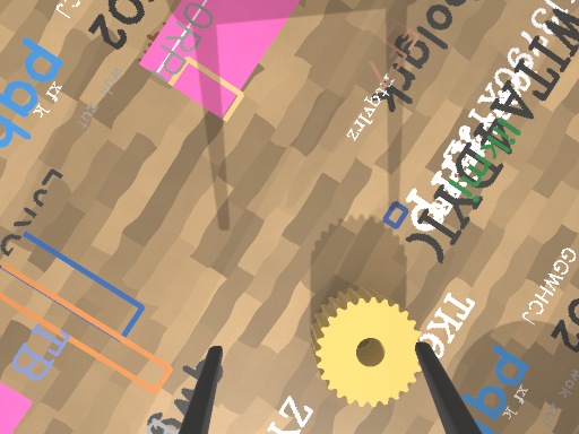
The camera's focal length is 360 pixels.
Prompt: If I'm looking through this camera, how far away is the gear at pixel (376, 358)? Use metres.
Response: 0.173 metres.

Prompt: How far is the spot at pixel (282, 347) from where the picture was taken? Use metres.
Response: 0.189 metres.

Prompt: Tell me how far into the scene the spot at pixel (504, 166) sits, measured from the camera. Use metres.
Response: 0.195 metres.

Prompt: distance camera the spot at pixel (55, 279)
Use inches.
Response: 7.2 inches.

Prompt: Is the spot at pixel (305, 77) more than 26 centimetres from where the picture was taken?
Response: Nope.

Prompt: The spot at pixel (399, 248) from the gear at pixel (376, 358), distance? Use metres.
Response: 0.058 metres.

